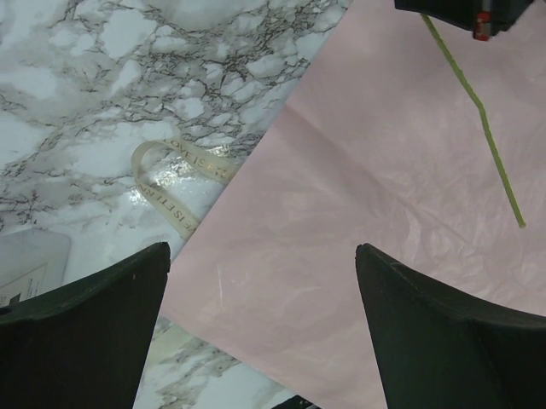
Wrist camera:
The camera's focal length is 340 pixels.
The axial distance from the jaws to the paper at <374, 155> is 8 in.
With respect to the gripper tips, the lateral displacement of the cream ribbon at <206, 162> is 3 in to the left.
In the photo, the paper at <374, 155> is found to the right of the gripper.
